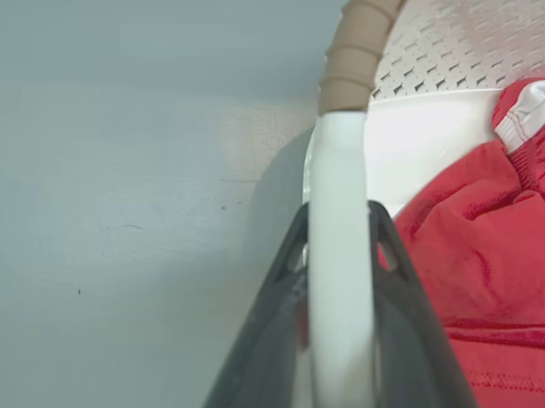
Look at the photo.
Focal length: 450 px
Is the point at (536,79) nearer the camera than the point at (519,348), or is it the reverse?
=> the point at (519,348)
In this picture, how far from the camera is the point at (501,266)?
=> 17.2 centimeters
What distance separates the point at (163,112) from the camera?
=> 22.7 centimeters
